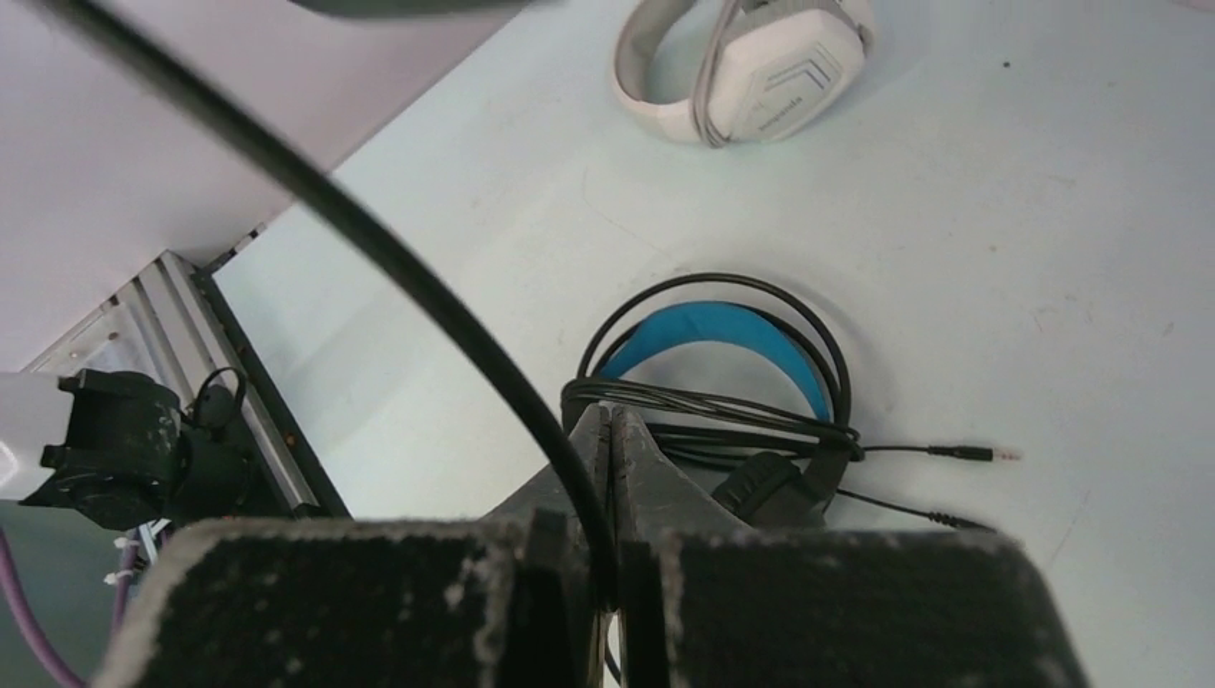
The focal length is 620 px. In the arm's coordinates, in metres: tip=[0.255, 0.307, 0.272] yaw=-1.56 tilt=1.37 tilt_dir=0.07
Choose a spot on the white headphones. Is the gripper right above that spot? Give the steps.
White headphones: at (783, 63)
Where the gripper would land: (737, 565)
Gap right in the image ≈ 0.072 m
Gap up in the image ≈ 0.310 m
Image right, in the arm's axes = (cos(yaw), sin(yaw)) = (cos(-1.56), sin(-1.56)) = (0.011, -1.000)
Image up, in the arm's axes = (-sin(yaw), cos(yaw)) = (1.000, 0.011)
Move = gap right × image right + gap up × image up = 0.072 × (0.011, -1.000) + 0.310 × (1.000, 0.011) = (0.311, -0.069) m
Target = tip + move = (0.255, 0.307) + (0.311, -0.069) = (0.566, 0.238) m
Distance to move = √(0.311² + (-0.069)²) = 0.319 m
Lined up (within 0.02 m)? 0.319 ≥ 0.02, so no
